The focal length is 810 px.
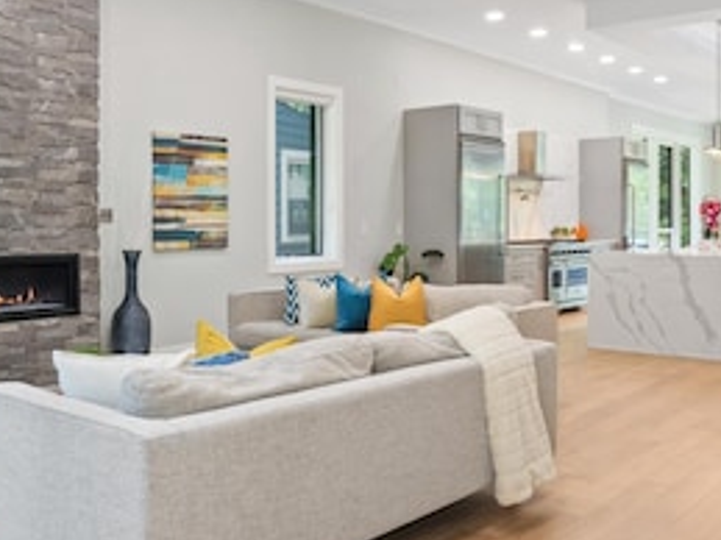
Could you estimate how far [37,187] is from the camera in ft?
17.1

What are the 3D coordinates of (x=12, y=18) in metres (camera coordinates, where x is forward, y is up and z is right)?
(5.04, 1.62, -2.24)

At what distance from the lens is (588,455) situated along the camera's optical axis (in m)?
4.34

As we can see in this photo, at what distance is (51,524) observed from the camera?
2.47 m

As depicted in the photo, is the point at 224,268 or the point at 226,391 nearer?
the point at 226,391

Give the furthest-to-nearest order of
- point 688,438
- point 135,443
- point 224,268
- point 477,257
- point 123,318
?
point 477,257
point 224,268
point 123,318
point 688,438
point 135,443

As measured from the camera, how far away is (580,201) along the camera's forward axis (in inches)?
463

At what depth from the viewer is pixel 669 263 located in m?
7.41

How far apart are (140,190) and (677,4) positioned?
196 inches

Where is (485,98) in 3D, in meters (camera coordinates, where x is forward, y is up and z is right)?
(10.31, 2.19, 1.57)

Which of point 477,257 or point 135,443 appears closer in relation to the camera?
point 135,443

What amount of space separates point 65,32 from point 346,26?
3498 millimetres

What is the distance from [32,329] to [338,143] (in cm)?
377

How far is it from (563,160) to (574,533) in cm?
826

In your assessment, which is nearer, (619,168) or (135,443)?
(135,443)

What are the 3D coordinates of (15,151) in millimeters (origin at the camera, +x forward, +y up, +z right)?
(5056, 759, -2210)

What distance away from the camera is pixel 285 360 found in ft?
9.25

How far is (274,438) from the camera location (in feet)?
8.05

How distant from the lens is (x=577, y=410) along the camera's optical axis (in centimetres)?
529

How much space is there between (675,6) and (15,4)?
5.55 meters

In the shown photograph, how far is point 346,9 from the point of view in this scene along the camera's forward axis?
8.08 m

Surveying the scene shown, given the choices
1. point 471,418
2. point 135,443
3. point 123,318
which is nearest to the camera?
point 135,443

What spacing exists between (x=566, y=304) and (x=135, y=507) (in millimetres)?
9031
